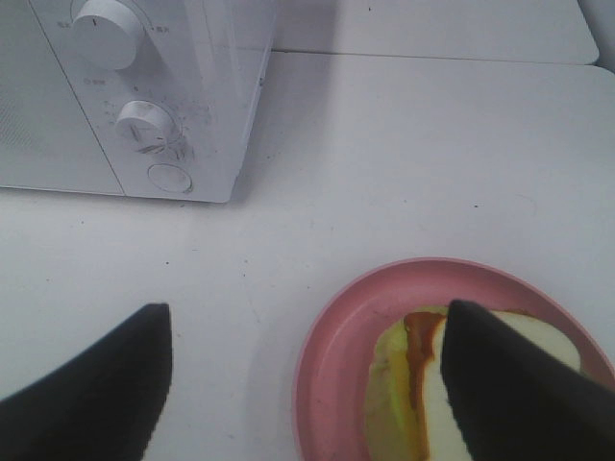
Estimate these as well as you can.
which of the point at (x=170, y=94) and the point at (x=247, y=109) does the camera see from farther away
=> point at (x=247, y=109)
Depth-wise, which is further back, the point at (x=131, y=146) or the point at (x=64, y=431)?
=> point at (x=131, y=146)
distance from camera to the point at (x=154, y=19) in cm? Roughly is fine.
=> 28
Find the depth of the point at (x=76, y=26). Use cm. Roughly is fine.
=> 27
The point at (x=189, y=147) is how far from the camera in cm? Roughly is fine.
=> 36
